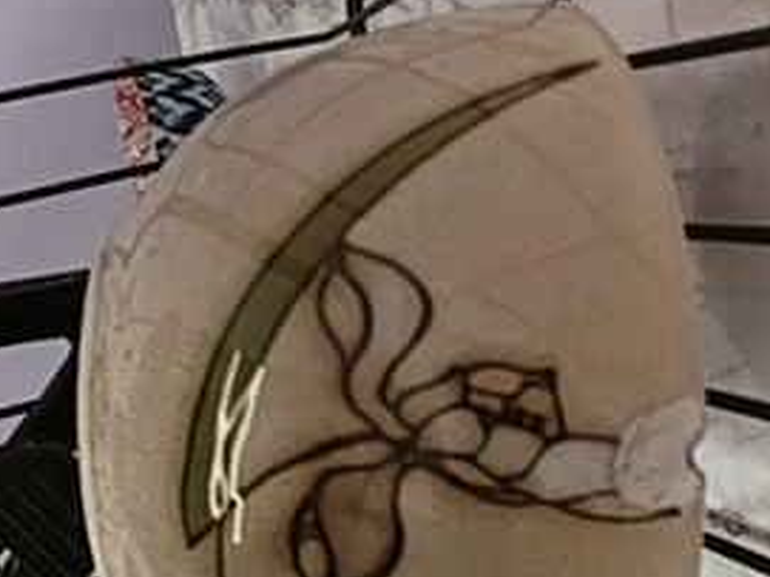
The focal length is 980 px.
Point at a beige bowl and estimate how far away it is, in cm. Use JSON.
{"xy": [393, 362], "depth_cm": 9.3}
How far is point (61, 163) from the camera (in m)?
0.646
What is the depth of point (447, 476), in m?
0.092
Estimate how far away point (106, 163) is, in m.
0.655
